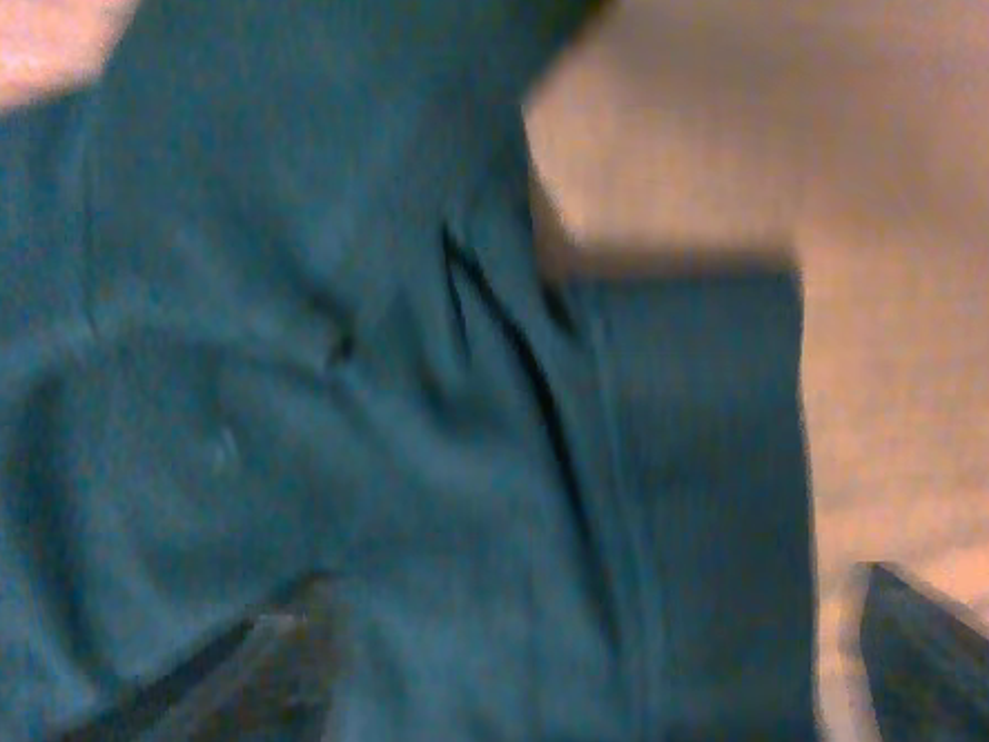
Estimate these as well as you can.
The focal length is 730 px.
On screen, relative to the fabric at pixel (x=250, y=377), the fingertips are lower.
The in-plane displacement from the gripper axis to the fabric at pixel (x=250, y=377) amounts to 10.3 cm left and 2.3 cm down.
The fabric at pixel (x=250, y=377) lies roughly 16.1 cm from the fingertips.
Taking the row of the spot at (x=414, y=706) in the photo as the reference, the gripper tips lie above it.
